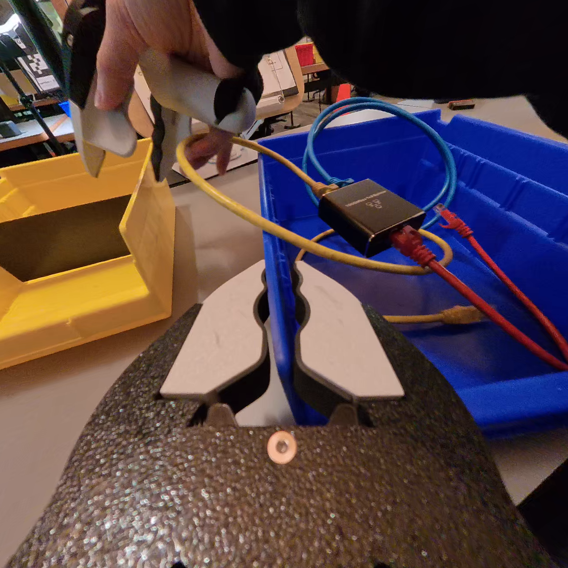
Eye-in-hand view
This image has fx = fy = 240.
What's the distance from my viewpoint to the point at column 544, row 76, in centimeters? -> Roughly 7.5 centimeters.
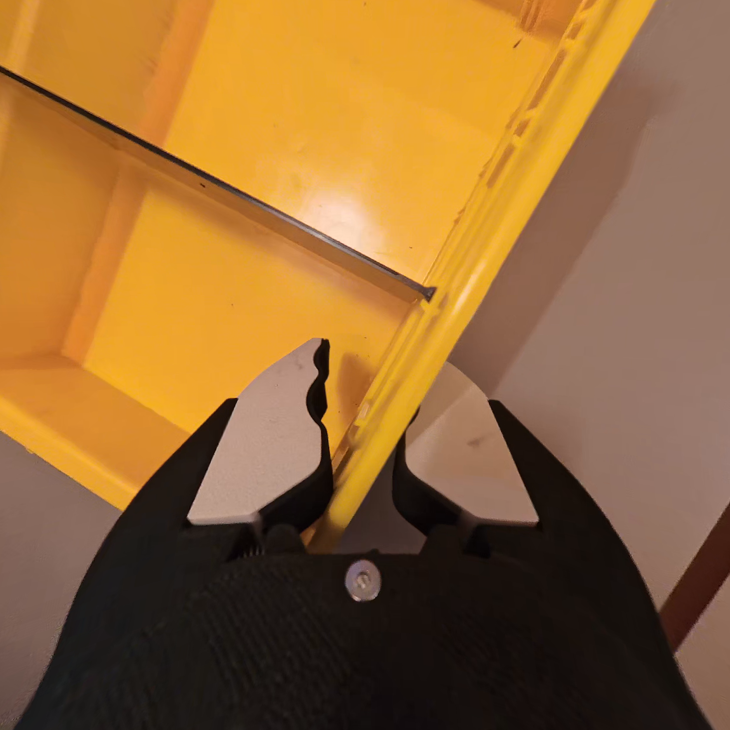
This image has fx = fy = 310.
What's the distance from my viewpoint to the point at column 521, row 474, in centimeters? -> Roughly 7.2 centimeters.
